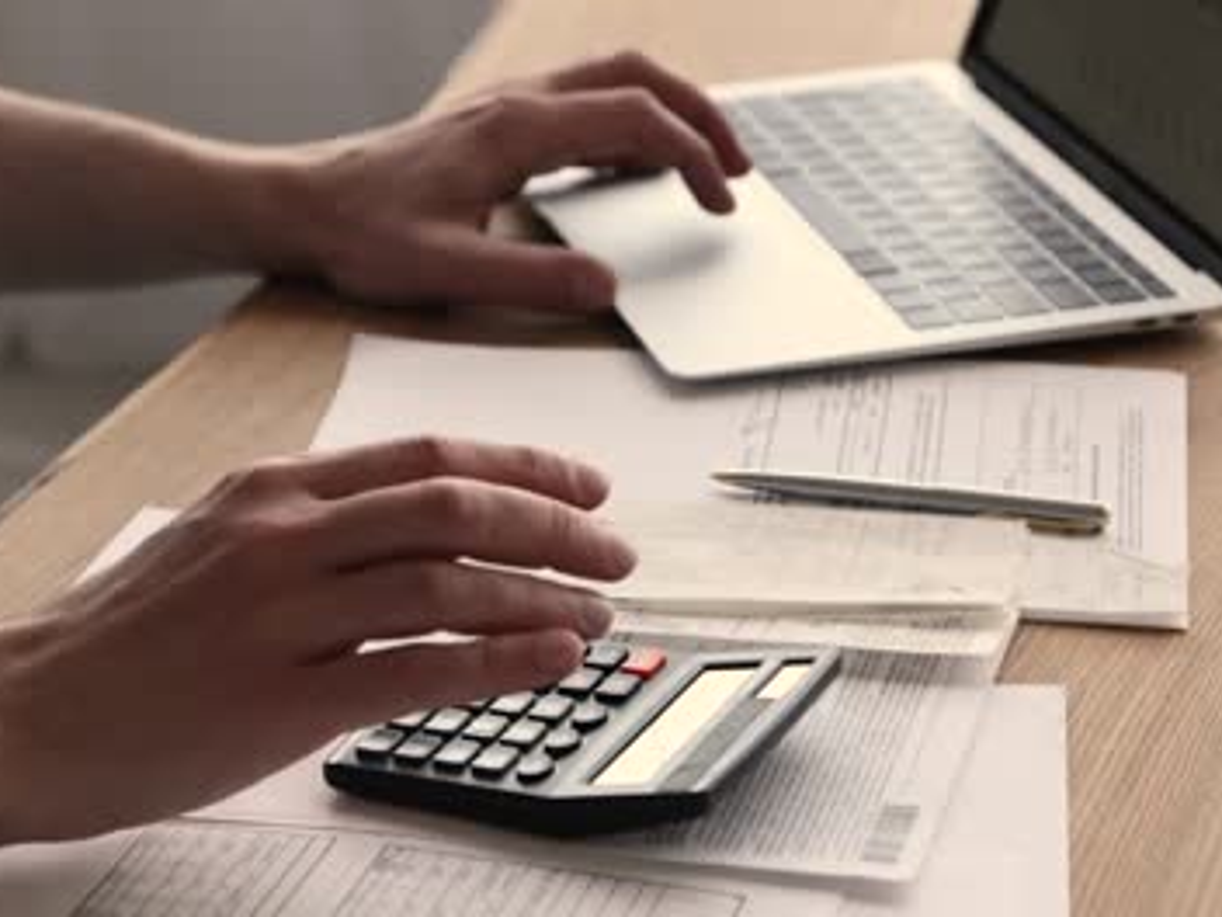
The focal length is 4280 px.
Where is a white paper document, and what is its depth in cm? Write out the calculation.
Position in the image: (834, 435)
Endpoints: (348, 373), (1182, 491)
Size in pixels = √((1182 - 348)² + (491 - 373)²) = 842 px
Physical size ≈ 29.0 cm
Distance = focal length × physical size / size in pixels = 4280 × 29.0 / 842 = 147.4 cm
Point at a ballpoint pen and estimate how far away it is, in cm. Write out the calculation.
Position in the image: (925, 498)
Endpoints: (713, 474), (1105, 519)
Size in pixels = √((1105 - 713)² + (519 - 474)²) = 395 px
Physical size ≈ 12.9 cm
Distance = focal length × physical size / size in pixels = 4280 × 12.9 / 395 = 139.8 cm
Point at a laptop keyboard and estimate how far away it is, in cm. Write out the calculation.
Position in the image: (935, 206)
Endpoints: (730, 102), (1168, 296)
Size in pixels = √((1168 - 730)² + (296 - 102)²) = 479 px
Physical size ≈ 18.0 cm
Distance = focal length × physical size / size in pixels = 4280 × 18.0 / 479 = 160.8 cm
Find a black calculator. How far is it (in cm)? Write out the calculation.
Position in the image: (591, 741)
Endpoints: (331, 783), (834, 675)
Size in pixels = √((834 - 331)² + (783 - 675)²) = 514 px
Physical size ≈ 15.5 cm
Distance = focal length × physical size / size in pixels = 4280 × 15.5 / 514 = 129.1 cm
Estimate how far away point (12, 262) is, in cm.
165.9
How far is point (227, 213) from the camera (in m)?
1.600
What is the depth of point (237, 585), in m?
1.278
